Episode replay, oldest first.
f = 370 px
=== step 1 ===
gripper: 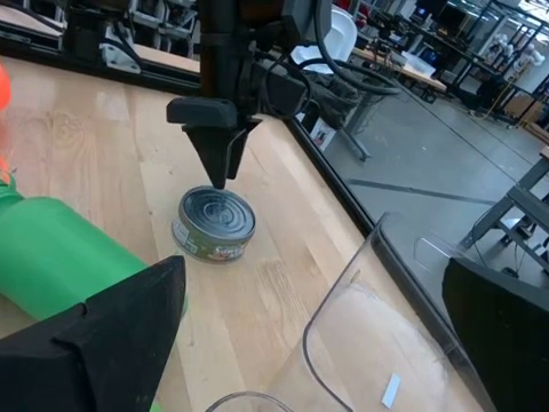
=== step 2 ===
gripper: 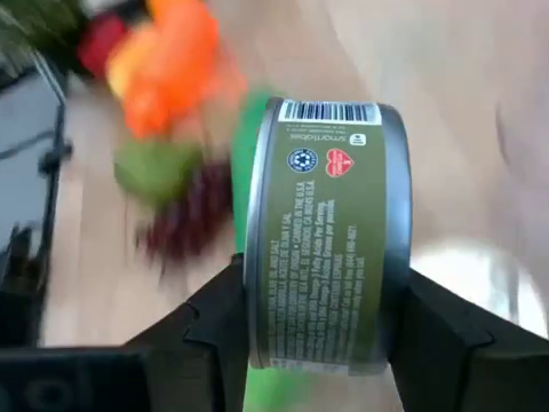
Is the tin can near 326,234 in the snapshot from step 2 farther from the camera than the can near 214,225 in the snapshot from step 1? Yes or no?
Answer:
no
